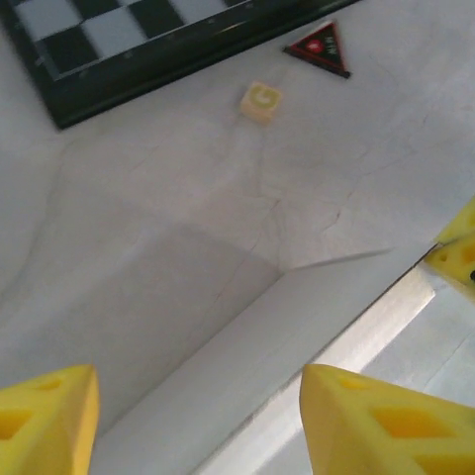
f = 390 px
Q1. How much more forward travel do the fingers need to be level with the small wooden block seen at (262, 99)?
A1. ~29.7 cm

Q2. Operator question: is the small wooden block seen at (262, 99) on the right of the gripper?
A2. yes

